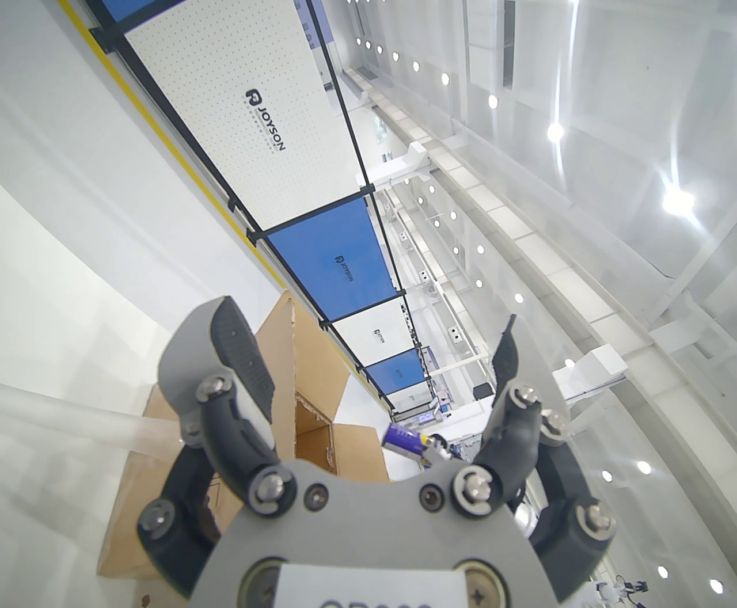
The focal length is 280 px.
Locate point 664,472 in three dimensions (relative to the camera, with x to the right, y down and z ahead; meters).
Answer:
(5.794, 3.383, 4.883)

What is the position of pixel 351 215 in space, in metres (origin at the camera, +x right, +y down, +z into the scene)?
(-0.213, -0.825, 2.533)

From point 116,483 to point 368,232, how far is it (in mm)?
2594

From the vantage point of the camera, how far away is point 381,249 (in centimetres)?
291.9

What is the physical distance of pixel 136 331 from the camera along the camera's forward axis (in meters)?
0.40

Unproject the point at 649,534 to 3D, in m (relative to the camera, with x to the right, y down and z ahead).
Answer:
(6.061, 5.096, 5.225)

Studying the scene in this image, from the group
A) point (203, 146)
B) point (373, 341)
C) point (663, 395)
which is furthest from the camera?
point (663, 395)

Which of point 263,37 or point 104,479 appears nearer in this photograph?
point 104,479

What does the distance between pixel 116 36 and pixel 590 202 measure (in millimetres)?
7136

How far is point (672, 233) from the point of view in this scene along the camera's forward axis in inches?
164.54

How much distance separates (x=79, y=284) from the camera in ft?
1.12

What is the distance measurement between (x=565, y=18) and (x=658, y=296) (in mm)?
5146

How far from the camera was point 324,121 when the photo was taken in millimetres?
1924

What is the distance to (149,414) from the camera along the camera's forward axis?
1.190 feet

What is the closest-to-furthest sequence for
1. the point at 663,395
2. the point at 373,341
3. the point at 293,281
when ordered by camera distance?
1. the point at 293,281
2. the point at 373,341
3. the point at 663,395

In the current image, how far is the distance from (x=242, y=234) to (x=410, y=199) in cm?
785.9

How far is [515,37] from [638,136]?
319.3 cm

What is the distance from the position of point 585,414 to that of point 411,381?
15.454 ft

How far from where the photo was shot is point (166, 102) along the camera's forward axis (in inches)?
63.79

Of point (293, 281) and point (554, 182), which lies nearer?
point (293, 281)

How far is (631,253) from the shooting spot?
4967mm

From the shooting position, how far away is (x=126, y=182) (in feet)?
4.09

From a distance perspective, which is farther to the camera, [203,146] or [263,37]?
[203,146]
